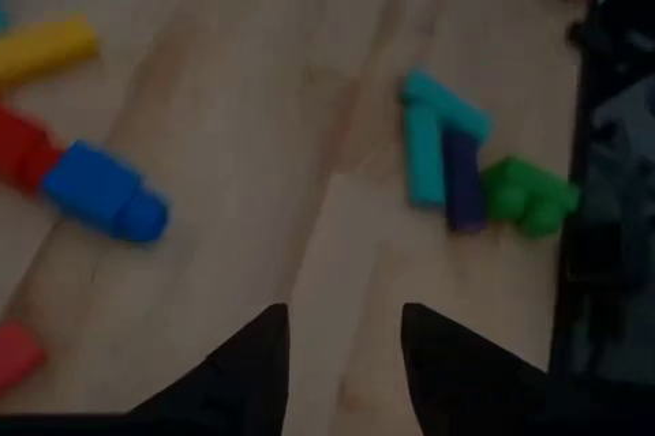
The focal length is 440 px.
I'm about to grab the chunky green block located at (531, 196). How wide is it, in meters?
~0.042m

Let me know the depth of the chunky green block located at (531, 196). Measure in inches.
~12.6in

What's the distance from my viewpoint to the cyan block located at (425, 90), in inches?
~13.1in

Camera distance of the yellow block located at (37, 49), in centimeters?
~24.9cm

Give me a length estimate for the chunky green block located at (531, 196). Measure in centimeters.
~6.5cm

